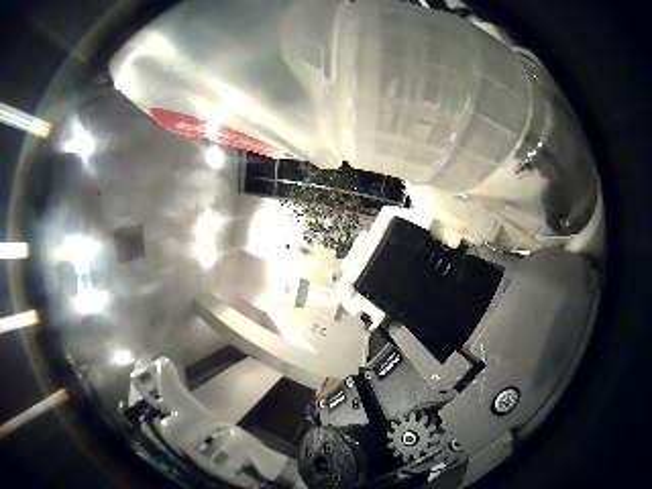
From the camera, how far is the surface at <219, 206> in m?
3.21 m
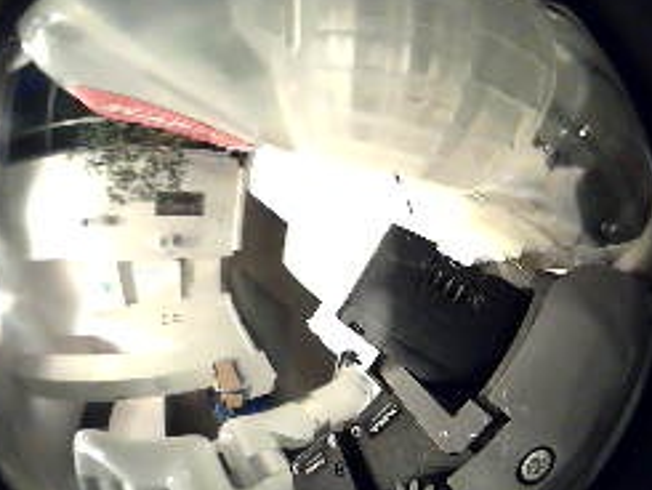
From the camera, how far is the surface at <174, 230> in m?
2.44 m
